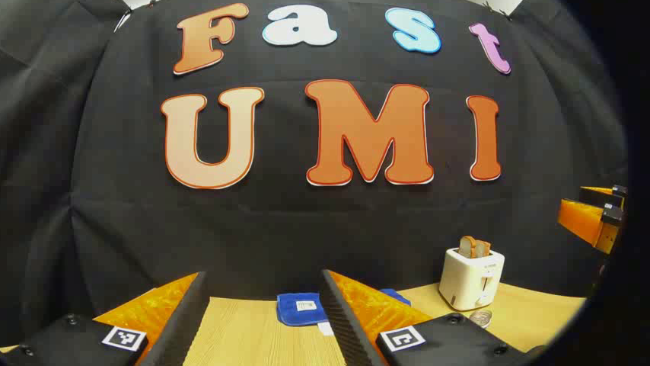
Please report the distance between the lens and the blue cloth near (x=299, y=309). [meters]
0.556 m.
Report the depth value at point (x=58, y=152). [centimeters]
37.0 cm.
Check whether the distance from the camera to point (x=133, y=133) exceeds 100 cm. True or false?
False.
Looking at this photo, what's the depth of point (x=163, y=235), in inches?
22.4 in.
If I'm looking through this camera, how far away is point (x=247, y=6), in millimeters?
620 mm.
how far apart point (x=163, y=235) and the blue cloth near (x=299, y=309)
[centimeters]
44.8 cm.
